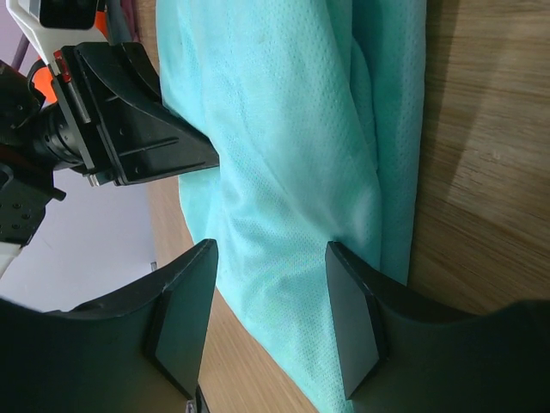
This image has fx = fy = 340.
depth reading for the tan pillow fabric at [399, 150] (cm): no tan pillow fabric in view
depth of the surface at [484, 305] (cm): 9.7
mint-green fabric pixel: [292, 172]
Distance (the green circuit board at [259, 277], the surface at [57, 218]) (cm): not in frame
